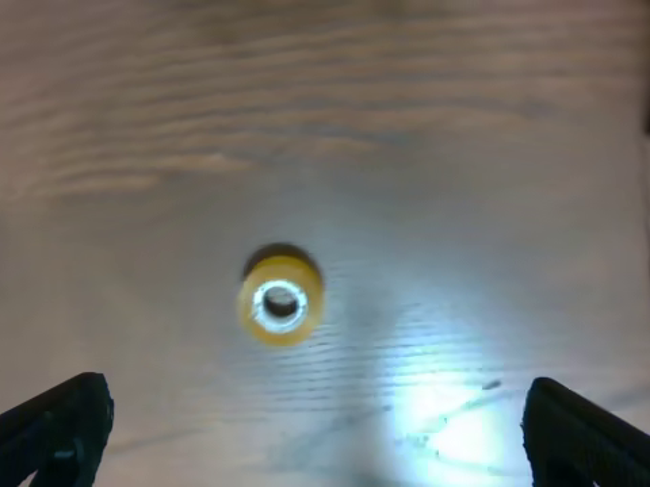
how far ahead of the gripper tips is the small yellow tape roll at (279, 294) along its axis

17.7 cm from the fingertips.

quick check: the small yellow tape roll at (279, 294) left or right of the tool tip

That's left.

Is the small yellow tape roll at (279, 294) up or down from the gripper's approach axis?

You'd move down.

